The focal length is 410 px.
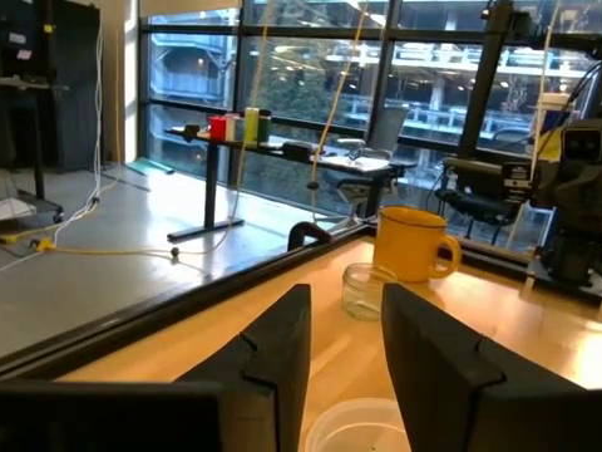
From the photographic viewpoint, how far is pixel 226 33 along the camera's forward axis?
4326mm

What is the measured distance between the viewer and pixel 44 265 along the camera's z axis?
243.7 cm

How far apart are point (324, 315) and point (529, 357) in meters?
0.243

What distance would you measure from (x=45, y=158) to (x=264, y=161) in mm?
2336

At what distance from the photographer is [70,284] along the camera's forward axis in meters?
2.267

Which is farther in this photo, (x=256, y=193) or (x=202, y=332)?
(x=256, y=193)

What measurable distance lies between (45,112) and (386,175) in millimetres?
3733

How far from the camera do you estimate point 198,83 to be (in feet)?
15.173

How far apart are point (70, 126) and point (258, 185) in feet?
7.109

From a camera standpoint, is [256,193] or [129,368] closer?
[129,368]

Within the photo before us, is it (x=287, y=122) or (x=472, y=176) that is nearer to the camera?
(x=472, y=176)

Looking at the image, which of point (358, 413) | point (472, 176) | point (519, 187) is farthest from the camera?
point (472, 176)

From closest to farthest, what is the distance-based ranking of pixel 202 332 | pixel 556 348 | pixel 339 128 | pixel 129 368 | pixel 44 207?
pixel 129 368
pixel 202 332
pixel 556 348
pixel 44 207
pixel 339 128

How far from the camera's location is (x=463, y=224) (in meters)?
3.356

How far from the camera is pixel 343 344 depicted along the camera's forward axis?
0.445m

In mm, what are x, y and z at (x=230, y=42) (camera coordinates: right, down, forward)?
(-753, -1952, 4313)

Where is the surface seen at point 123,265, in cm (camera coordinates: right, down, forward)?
(-112.8, 25.1, 256.9)

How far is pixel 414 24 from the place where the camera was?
11.083 feet

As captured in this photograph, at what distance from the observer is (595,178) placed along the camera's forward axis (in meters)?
0.480

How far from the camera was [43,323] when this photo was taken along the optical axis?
1.892 m

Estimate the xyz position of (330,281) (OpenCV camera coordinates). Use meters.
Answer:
(0.043, 0.082, 0.598)

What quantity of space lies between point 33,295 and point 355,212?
241.6cm

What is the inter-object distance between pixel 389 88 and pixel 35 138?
3.139 metres
